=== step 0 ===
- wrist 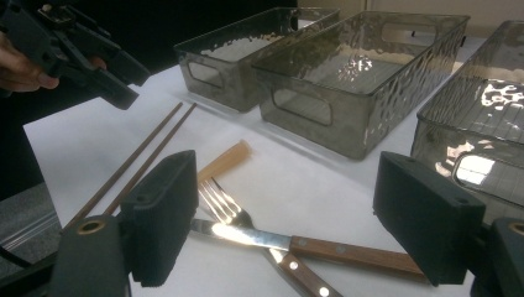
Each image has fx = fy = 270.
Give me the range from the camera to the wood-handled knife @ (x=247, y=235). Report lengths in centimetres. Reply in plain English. 21.8 cm, roughly.
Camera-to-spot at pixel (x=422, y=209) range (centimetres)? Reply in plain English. 7.5 cm.
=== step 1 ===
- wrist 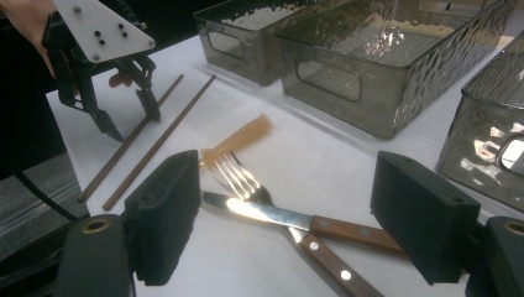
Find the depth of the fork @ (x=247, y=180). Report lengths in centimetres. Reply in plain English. I'd say 24.8 cm.
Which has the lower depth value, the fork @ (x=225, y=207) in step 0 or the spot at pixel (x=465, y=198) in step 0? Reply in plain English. Going with the spot at pixel (x=465, y=198) in step 0.
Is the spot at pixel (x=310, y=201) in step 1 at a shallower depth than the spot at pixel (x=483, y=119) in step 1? No
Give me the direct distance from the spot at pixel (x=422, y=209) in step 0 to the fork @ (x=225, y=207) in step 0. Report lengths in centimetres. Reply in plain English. About 19.9 cm apart.
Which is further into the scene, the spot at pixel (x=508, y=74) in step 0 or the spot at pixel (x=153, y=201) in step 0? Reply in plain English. My answer is the spot at pixel (x=508, y=74) in step 0.
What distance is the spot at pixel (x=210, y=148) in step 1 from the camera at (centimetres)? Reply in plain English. It's roughly 28.6 cm from the lens.
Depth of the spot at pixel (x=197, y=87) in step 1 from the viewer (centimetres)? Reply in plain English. Approximately 39.8 cm.
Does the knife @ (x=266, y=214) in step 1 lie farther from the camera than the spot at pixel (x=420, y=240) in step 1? Yes
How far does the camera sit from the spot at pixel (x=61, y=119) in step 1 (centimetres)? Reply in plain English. Its depth is about 38.6 cm.
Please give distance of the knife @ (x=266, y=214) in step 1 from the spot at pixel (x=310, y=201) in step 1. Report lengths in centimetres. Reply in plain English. I'd say 4.0 cm.
